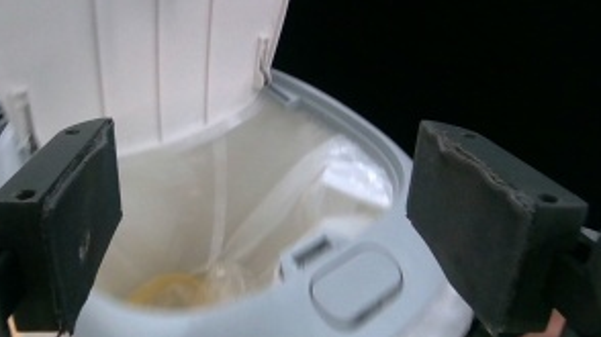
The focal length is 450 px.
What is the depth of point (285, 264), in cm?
17.2
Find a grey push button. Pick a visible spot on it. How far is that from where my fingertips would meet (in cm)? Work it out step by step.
Where the fingertips would meet: pixel (256, 136), depth ~ 10.8 cm
Grey push button: pixel (356, 282), depth ~ 16.7 cm
Forward = object depth - fingertip depth = 16.7 - 10.8 = 5.9 cm
Right of the fingertips ~ 4.0 cm
Down from the fingertips ~ 5.3 cm
Total distance = sqrt(forward**2 + right**2 + down**2) = sqrt(5.9**2 + 4.0**2 + 5.3**2) = 8.9 cm
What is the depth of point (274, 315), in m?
0.15
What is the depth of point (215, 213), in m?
0.30
